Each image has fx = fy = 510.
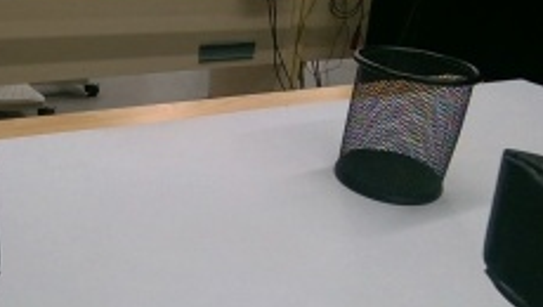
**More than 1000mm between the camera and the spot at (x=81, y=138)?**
no

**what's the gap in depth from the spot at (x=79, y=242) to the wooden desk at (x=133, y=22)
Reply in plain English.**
Looks like 1189mm.

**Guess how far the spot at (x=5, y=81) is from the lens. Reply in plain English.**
1358mm or so.

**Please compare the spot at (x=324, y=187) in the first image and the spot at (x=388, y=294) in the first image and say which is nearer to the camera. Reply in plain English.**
That would be the spot at (x=388, y=294) in the first image.

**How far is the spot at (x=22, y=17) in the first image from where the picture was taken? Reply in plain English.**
That's 1302mm.

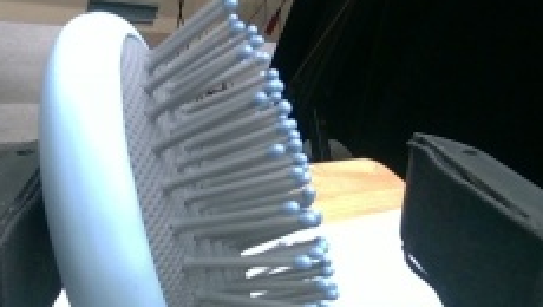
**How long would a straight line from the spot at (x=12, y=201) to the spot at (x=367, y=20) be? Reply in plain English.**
Looks like 1420mm.

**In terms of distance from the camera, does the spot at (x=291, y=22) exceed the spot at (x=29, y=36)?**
no

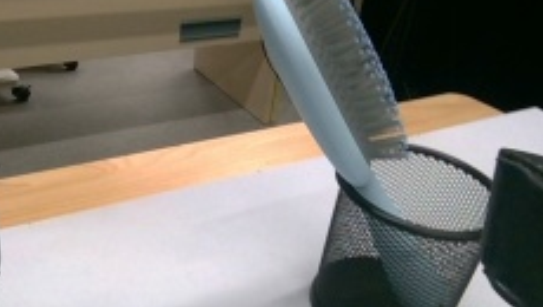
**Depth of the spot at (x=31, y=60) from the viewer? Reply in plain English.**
Around 1315mm.

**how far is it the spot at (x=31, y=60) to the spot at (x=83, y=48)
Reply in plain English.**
The distance is about 149mm.

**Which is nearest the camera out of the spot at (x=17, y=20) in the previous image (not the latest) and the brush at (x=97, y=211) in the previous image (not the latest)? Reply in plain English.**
The nearer one is the brush at (x=97, y=211) in the previous image (not the latest).

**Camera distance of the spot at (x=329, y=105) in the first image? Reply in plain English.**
Around 590mm.

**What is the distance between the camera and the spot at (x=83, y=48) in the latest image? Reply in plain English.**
The spot at (x=83, y=48) in the latest image sits about 1387mm away.

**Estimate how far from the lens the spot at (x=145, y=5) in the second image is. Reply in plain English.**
That's 1401mm.

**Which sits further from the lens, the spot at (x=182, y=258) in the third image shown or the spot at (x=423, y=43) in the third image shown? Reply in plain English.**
The farther one is the spot at (x=423, y=43) in the third image shown.

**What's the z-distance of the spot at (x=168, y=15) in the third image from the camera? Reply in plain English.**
Close to 1479mm.

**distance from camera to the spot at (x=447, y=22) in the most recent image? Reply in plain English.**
I'd say 1560mm.

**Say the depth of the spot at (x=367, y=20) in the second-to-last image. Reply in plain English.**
Roughly 1413mm from the viewpoint.

